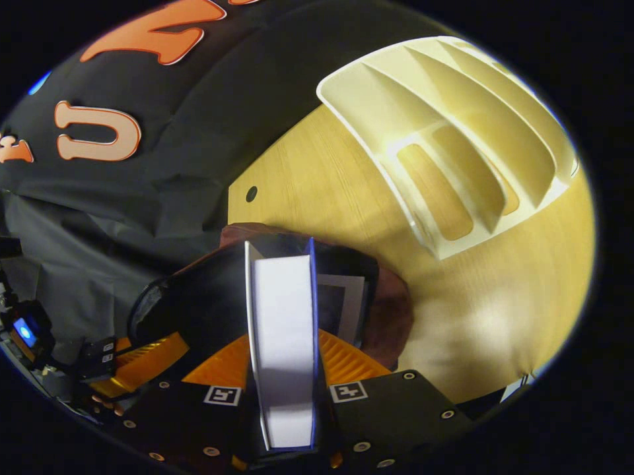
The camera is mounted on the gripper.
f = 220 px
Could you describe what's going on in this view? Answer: A gripper with orange fingers is holding a book above a light wooden surface. A pale organizer with divided compartments sits on the wood, and black material with large orange letters covers the area to the left. Something maroon and black lies behind the book.
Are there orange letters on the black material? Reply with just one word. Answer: Yes
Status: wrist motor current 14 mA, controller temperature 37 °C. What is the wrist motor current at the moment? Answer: The wrist motor current is 14 mA.
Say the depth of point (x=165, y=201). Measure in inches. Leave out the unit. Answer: 21.5
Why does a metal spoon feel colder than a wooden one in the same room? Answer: Metal conducts heat away from your hand faster than wood does, so it feels colder.
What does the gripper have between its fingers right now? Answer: It is holding a book with its page edges facing the camera.
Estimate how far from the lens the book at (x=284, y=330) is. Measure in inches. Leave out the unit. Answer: 3.9
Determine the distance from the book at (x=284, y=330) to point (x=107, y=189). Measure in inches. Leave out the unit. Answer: 26.8
